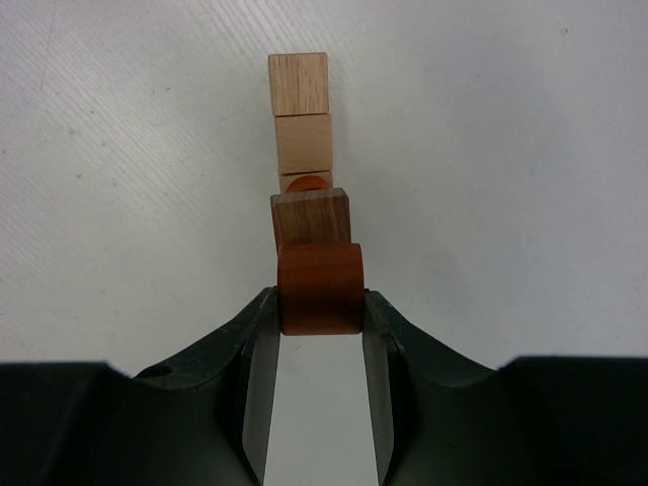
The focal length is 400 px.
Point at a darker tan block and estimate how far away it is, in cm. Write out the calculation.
Position in the image: (310, 217)
Edges: (274, 221), (349, 215)
Apparent size = sqrt((349 - 274)**2 + (221 - 215)**2) = 75 px
Real size ~ 2.8 cm
Depth = focal length * real size / apparent size = 400 * 2.8 / 75 = 14.9 cm
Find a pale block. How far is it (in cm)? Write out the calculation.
Position in the image: (304, 142)
Edges: (302, 115), (306, 172)
Apparent size = sqrt((306 - 302)**2 + (172 - 115)**2) = 57 px
Real size ~ 2.9 cm
Depth = focal length * real size / apparent size = 400 * 2.9 / 57 = 20.4 cm
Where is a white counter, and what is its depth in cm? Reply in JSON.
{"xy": [506, 151], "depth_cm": 26.0}
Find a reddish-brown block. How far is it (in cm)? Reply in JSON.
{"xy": [320, 273], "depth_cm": 13.6}
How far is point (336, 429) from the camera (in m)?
0.331
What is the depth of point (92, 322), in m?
0.266
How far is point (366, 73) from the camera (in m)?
0.231
